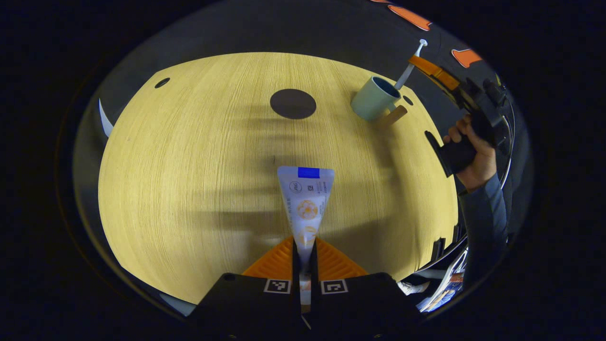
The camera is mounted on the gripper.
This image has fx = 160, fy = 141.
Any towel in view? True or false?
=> false
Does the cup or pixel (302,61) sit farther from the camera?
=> pixel (302,61)
